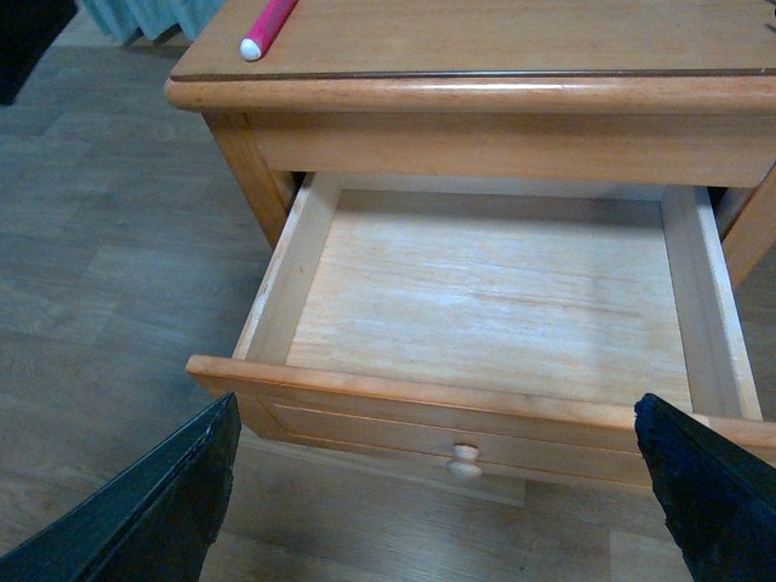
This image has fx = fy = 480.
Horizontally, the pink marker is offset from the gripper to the left.
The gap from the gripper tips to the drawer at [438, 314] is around 13.3 inches.
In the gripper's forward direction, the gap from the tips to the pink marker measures 13.0 inches.
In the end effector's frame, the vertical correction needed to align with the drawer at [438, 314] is 6.4 inches down.
